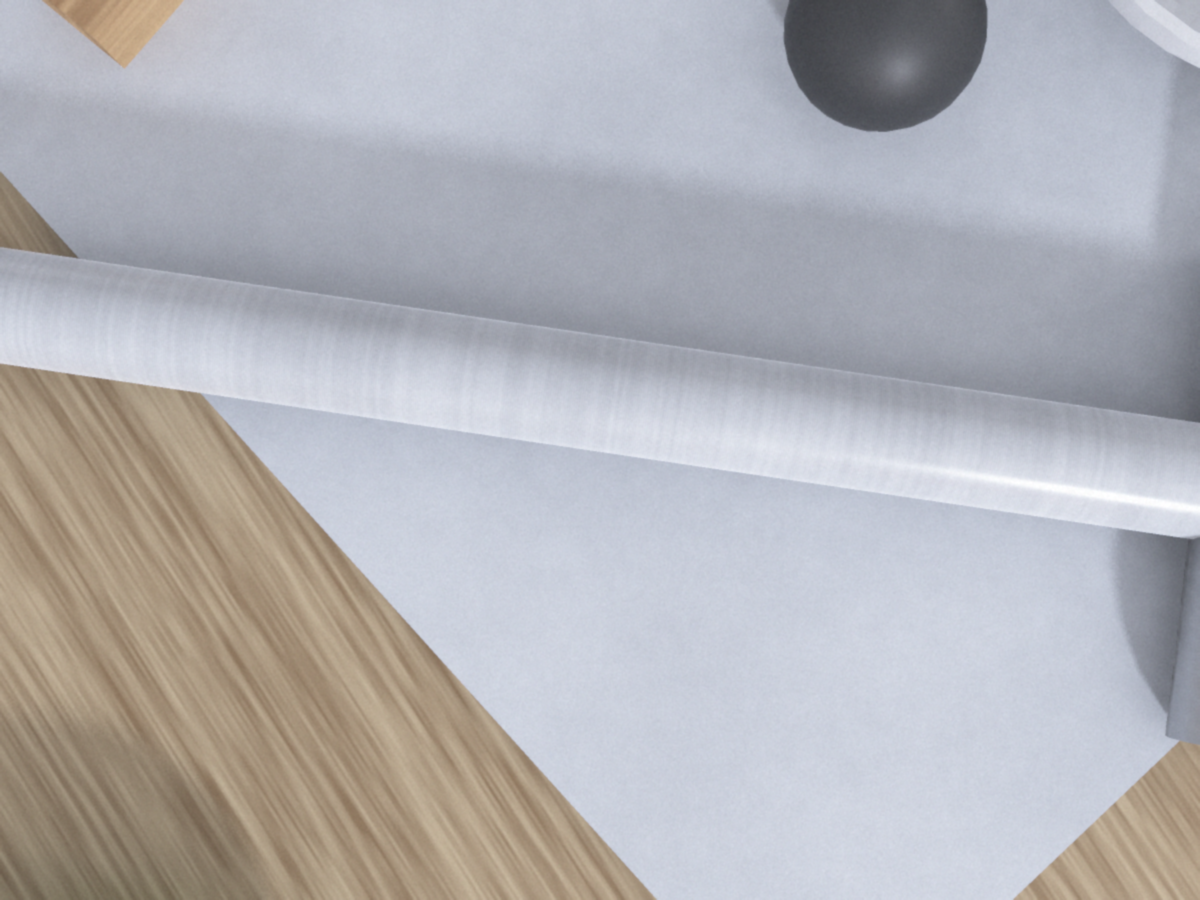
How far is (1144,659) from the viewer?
325mm

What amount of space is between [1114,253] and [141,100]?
0.224 meters

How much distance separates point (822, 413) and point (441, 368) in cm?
8.0

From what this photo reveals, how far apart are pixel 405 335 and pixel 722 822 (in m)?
0.127

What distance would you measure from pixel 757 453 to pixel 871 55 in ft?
0.275

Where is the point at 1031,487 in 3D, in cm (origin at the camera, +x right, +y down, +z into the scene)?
(9.0, 0.8, 30.4)

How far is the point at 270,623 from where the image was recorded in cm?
32.8

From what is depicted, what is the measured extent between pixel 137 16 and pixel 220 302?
0.071m

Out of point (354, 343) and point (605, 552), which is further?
point (605, 552)

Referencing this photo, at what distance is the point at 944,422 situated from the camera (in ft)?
0.995

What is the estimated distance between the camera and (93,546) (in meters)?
0.330

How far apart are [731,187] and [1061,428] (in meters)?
0.091

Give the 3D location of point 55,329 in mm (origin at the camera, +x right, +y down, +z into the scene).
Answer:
(-114, -25, 306)

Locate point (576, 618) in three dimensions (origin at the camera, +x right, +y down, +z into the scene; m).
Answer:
(-0.005, 0.037, 0.326)

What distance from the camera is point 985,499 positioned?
308 millimetres

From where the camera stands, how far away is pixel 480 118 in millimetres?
334

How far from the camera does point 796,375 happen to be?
12.10 inches

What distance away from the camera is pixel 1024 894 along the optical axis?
324 millimetres

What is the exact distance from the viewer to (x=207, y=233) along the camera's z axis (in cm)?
33.2
